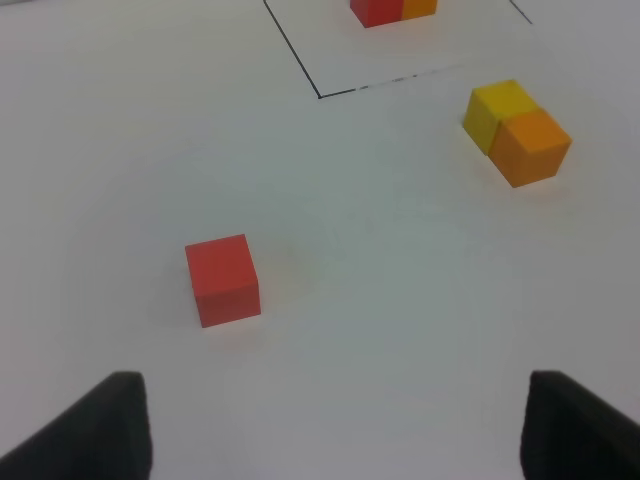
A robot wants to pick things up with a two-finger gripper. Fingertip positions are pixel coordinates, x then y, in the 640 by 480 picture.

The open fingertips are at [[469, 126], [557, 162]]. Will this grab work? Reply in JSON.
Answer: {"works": false, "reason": "too_narrow"}

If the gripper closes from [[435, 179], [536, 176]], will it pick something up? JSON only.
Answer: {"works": false, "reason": "finger_hits_object"}

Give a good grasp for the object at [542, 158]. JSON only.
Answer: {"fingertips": [[495, 193], [579, 154]]}

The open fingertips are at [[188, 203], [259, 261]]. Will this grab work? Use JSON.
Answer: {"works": false, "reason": "finger_hits_object"}

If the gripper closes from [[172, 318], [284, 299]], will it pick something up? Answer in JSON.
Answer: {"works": true}

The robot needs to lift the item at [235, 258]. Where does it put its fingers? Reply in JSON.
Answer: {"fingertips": [[178, 301], [270, 278]]}

